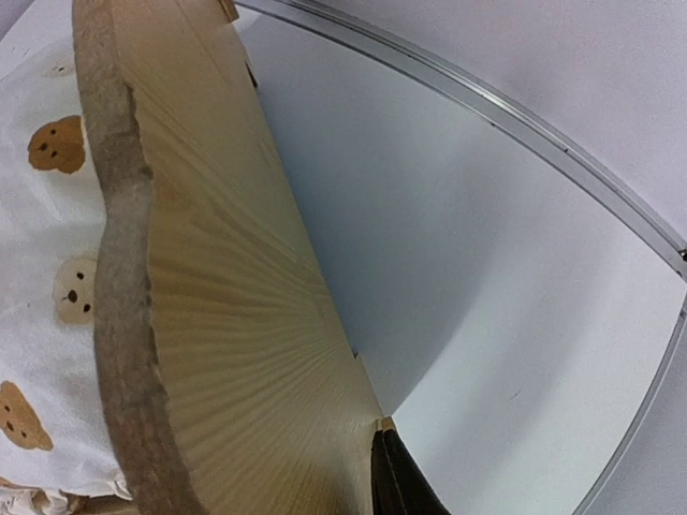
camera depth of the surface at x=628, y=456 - 10 in
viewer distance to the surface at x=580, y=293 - 11 in
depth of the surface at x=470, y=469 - 10 in
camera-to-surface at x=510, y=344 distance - 11 in
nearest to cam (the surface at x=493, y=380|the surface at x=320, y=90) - the surface at x=493, y=380
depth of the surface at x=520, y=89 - 12 in
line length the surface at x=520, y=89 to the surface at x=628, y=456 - 15 in
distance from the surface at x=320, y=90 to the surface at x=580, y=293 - 12 in
